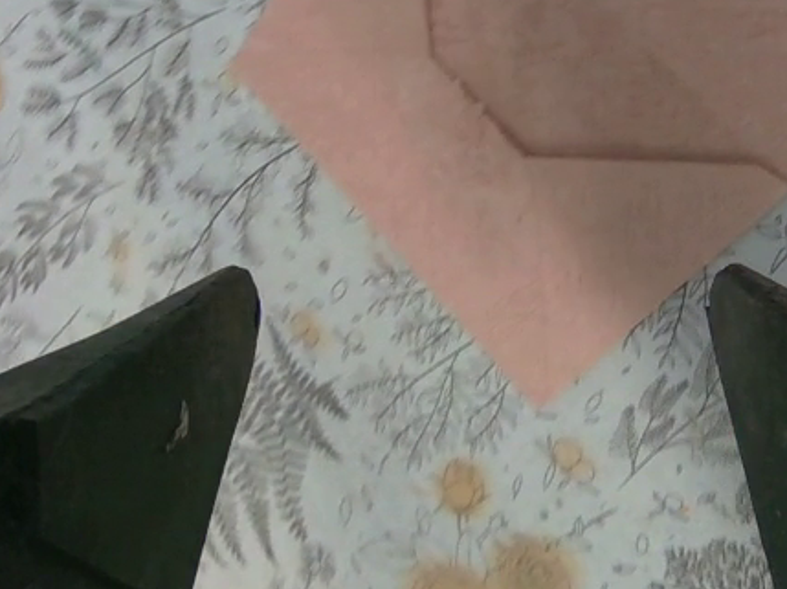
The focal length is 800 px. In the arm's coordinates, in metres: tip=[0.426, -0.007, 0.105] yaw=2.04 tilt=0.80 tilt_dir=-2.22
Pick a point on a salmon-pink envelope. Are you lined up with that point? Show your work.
Salmon-pink envelope: pixel (529, 57)
Where the gripper would land, going straight down: (622, 194)
Offset right in the image ≈ -0.030 m
Offset up in the image ≈ 0.041 m
Image right, in the arm's axes = (cos(yaw), sin(yaw)) = (cos(2.04), sin(2.04)) = (-0.452, 0.892)
Image up, in the arm's axes = (-sin(yaw), cos(yaw)) = (-0.892, -0.452)
Move = offset right · image right + offset up · image up = -0.030 · (-0.452, 0.892) + 0.041 · (-0.892, -0.452) = (-0.023, -0.045) m
New position = tip + move = (0.426, -0.007) + (-0.023, -0.045) = (0.403, -0.052) m
Length of the move = √((-0.023)² + (-0.045)²) = 0.051 m
Lined up (within 0.02 m)? 0.051 ≥ 0.02, so no
